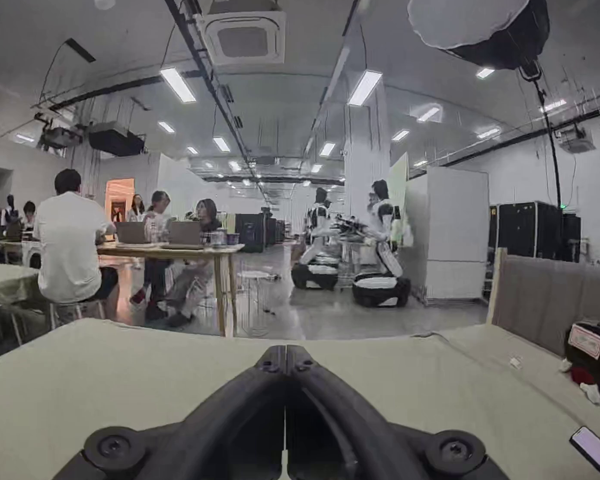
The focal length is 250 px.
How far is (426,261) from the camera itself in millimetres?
2888

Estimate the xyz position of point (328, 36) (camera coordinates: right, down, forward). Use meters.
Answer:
(0.648, -4.128, 3.887)

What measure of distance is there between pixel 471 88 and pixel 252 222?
7.80m

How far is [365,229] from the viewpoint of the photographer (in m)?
2.72

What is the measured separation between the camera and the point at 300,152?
8887mm

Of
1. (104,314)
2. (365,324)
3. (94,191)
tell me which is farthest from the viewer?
(94,191)

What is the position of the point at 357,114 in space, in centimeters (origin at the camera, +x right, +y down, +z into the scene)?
(150.0, -320.6, 570.3)

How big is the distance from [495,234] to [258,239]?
646.0 centimetres

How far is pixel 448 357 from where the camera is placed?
71.1 centimetres

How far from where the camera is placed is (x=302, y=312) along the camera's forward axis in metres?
2.63

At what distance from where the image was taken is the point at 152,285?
2.21m

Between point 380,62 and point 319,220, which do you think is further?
point 380,62

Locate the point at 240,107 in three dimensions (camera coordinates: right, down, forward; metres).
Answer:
(-1.858, -4.305, 7.115)

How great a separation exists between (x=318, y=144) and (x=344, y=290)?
20.220 ft

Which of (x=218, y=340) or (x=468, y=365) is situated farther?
(x=218, y=340)

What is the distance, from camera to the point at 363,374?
65.3cm

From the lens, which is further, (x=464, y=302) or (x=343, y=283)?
(x=343, y=283)

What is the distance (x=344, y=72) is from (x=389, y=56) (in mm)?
1270

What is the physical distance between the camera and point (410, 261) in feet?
11.10

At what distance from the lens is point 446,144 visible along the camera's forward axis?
7.66 metres

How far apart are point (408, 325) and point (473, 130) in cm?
802.7

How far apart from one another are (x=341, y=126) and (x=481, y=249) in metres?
5.64

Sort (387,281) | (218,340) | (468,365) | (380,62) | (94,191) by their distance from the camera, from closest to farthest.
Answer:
(468,365), (218,340), (387,281), (380,62), (94,191)
